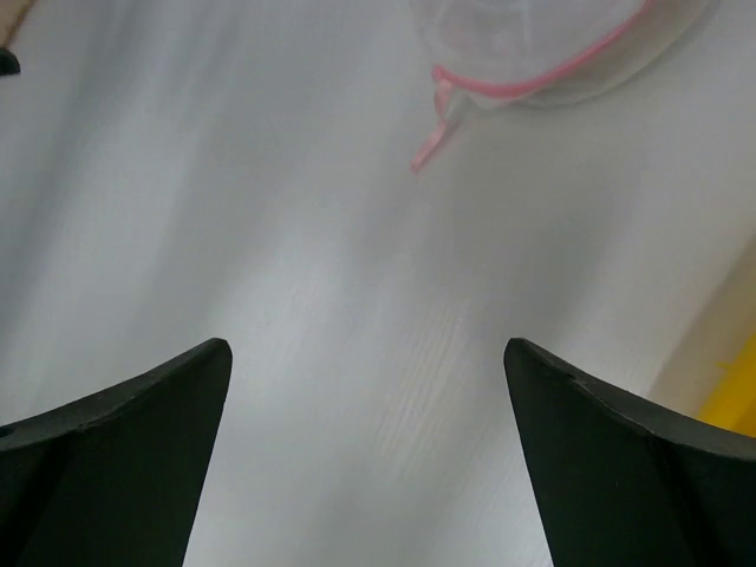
From the jaws, how far left or right is the yellow bin at pixel [735, 403]? No need to be exact. Reply in plain English. Answer: Roughly 7 inches right for the yellow bin at pixel [735, 403].
